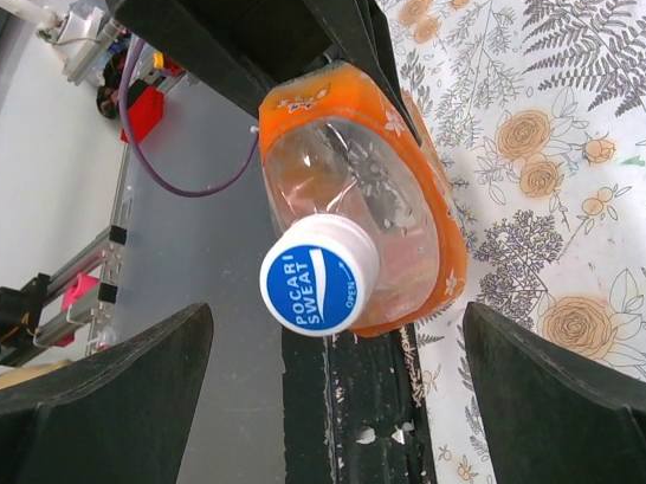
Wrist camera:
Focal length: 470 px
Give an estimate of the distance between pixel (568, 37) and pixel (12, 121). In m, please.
2.62

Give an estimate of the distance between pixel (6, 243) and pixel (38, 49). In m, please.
1.13

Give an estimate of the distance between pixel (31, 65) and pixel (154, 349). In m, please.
2.94

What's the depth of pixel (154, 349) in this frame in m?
0.11

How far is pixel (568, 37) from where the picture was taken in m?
0.33

